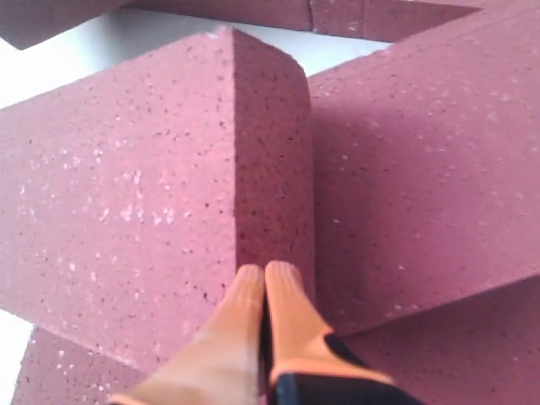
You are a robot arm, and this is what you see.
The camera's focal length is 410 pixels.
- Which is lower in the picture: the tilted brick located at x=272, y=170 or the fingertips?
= the fingertips
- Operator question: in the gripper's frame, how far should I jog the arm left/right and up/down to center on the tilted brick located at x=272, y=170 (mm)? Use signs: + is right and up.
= [2, 26]
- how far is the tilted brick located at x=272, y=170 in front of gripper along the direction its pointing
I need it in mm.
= 37
